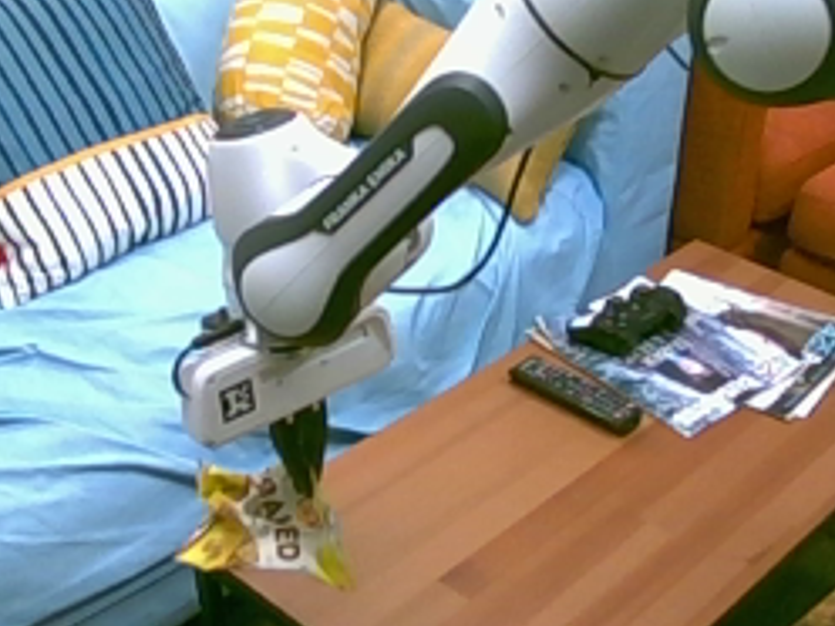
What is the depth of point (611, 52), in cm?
81.2
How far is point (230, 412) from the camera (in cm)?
107.0
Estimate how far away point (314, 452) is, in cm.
115.7
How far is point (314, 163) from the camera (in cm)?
98.2
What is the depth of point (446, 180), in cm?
84.8
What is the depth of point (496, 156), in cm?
84.3
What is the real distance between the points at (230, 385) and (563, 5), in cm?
42.4
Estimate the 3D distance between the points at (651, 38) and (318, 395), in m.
0.448
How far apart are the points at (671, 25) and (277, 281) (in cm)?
30.5
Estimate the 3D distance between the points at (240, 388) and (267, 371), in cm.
2.7
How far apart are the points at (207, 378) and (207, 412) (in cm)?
2.9
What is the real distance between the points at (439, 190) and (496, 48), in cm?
9.4
